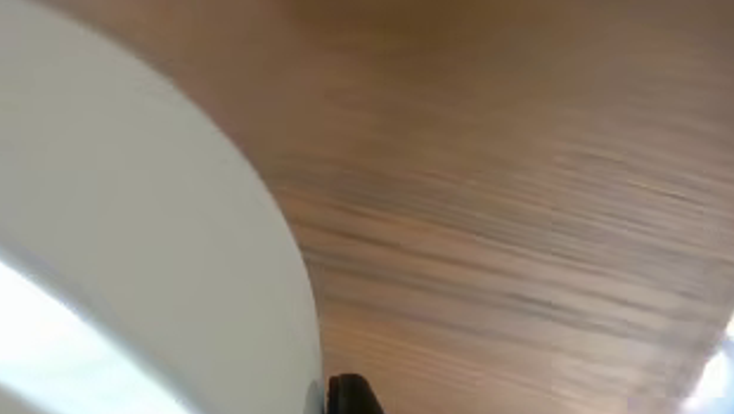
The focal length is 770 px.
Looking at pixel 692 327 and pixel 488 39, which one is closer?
pixel 488 39

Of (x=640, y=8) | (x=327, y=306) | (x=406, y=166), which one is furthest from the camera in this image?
(x=327, y=306)

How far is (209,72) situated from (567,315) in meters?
0.115

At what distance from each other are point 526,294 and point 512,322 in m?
0.010

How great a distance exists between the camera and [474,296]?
21.3 cm

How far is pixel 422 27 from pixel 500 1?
0.061 feet

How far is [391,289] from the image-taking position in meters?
0.213

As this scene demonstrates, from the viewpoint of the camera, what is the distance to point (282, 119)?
0.190 m

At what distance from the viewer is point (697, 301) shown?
21.0 cm

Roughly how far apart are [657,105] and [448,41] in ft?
0.170

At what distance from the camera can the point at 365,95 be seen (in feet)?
0.610

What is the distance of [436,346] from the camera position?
222 millimetres

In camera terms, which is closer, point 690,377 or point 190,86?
point 190,86

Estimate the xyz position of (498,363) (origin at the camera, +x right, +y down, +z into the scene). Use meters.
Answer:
(0.037, 0.044, 0.223)

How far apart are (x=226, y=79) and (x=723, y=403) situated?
0.165 m

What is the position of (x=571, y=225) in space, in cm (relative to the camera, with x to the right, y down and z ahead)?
(5.2, 0.4, 20.1)

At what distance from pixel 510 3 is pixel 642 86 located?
3.8 cm

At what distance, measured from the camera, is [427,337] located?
22.0 cm

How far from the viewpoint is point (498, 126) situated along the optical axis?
0.188 metres

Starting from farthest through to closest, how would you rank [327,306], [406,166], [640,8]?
[327,306] > [406,166] > [640,8]

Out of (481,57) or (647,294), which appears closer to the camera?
(481,57)

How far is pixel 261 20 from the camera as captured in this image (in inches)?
7.00

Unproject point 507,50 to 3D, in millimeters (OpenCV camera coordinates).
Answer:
(33, -37, 179)
